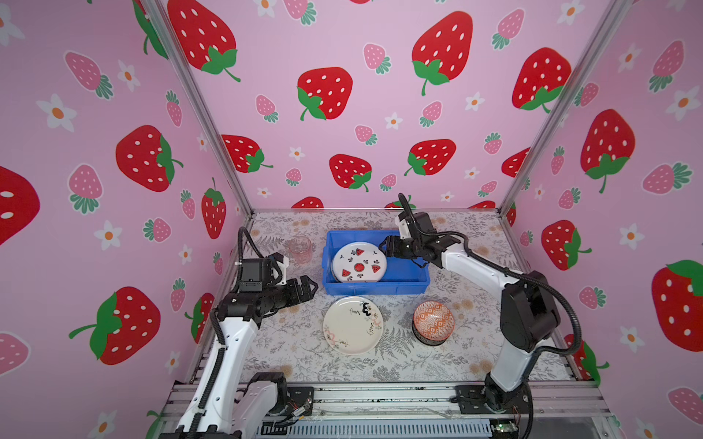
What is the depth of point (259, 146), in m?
1.03
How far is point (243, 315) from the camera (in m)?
0.51
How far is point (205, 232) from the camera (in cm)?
95.7
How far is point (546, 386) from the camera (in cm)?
79.2
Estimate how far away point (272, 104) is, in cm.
90.9
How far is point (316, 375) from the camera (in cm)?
80.4
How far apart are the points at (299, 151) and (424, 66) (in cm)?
52.8
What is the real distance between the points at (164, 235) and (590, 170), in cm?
125.4
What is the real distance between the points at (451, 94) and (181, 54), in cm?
83.1
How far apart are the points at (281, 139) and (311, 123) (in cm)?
14.2
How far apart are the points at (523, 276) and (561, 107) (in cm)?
71.4
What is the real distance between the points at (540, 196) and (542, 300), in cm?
68.8
